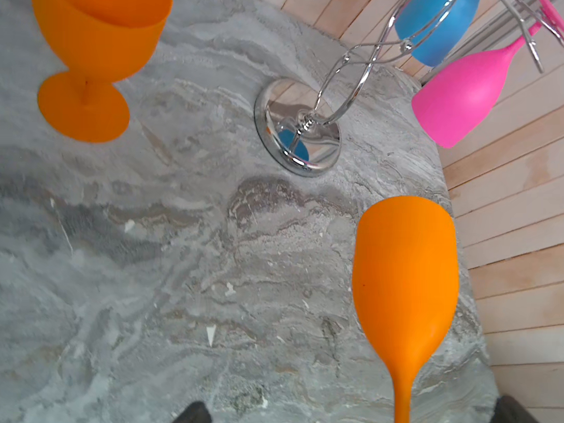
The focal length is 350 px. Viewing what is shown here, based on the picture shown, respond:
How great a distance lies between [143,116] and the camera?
1.422ft

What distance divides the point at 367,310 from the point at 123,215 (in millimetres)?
275

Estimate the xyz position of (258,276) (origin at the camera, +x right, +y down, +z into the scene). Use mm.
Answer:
(-23, 75, 437)

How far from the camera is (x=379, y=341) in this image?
0.683 feet

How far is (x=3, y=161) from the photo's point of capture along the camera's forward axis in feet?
1.173

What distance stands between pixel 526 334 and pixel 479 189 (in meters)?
0.309

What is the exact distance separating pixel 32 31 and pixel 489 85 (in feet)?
1.584

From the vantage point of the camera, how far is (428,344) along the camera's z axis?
19.8 centimetres

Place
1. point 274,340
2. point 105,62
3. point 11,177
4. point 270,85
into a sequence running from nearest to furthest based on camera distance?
point 105,62 → point 11,177 → point 274,340 → point 270,85

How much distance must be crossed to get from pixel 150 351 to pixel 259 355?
0.367 feet

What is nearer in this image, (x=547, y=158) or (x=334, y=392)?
(x=334, y=392)

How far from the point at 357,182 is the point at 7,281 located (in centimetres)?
43.9

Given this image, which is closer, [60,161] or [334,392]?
[60,161]

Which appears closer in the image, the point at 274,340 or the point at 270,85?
the point at 274,340

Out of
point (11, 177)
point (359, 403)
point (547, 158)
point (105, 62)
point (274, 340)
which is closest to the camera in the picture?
point (105, 62)

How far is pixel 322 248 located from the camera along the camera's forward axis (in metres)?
0.501

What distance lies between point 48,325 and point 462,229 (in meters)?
0.757

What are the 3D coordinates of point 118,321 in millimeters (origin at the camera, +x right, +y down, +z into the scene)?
(-144, 95, 356)

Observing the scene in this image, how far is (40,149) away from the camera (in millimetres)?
374

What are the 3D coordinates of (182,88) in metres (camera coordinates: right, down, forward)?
(-0.117, -0.143, 0.470)

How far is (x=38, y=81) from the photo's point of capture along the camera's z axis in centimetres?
39.3

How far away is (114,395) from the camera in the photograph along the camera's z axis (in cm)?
33.6

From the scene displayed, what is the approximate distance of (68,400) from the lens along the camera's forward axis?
0.322m
